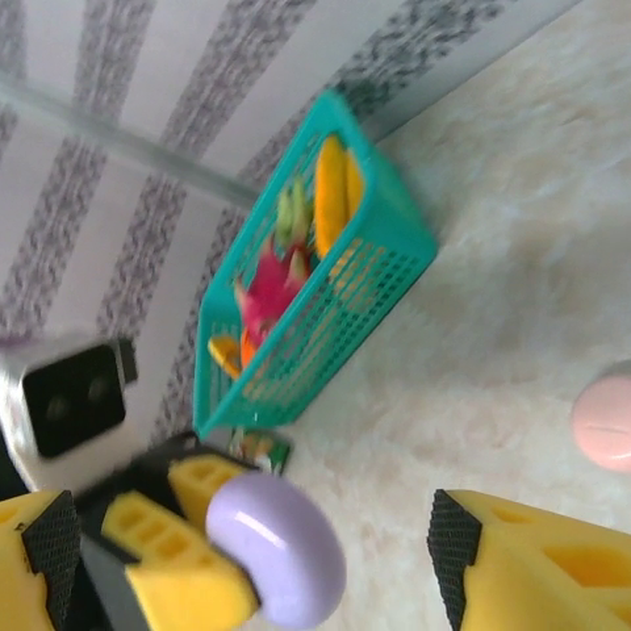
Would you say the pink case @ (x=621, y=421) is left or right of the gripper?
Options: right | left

right

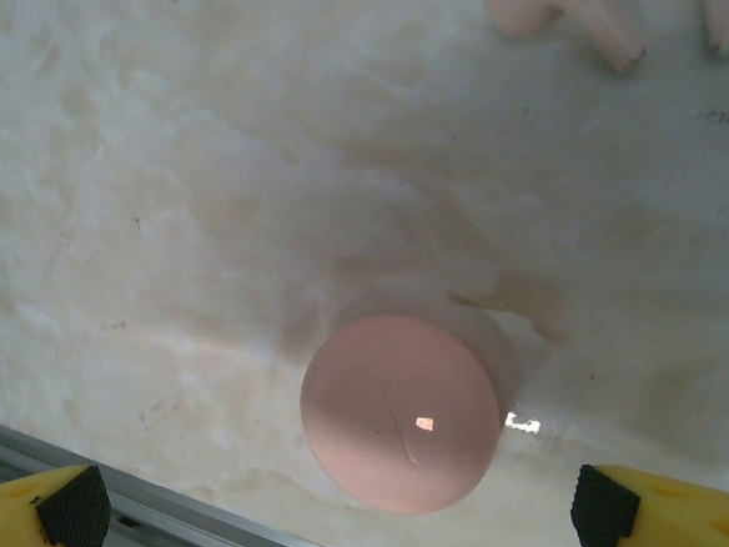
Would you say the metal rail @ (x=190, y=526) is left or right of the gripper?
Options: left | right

left

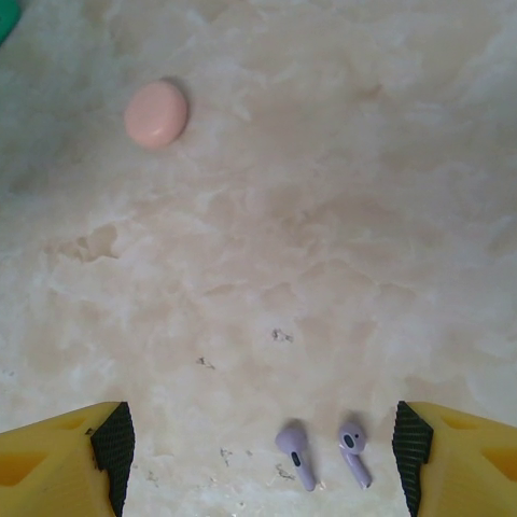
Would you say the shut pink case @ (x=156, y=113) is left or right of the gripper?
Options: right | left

left

